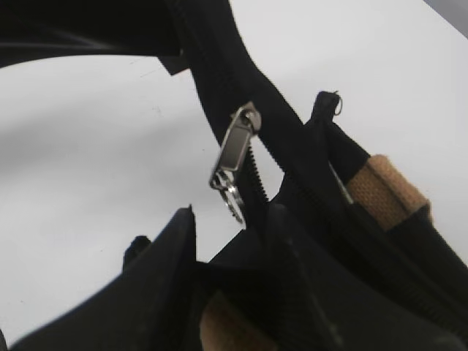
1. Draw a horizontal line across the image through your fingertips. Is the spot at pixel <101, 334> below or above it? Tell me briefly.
In the image, the spot at pixel <101, 334> is below the fingertips.
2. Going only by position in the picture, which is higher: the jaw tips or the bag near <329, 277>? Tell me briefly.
In the picture, the jaw tips appear higher than the bag near <329, 277>.
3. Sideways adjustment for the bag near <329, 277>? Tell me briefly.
Roughly 0.020 metres right.
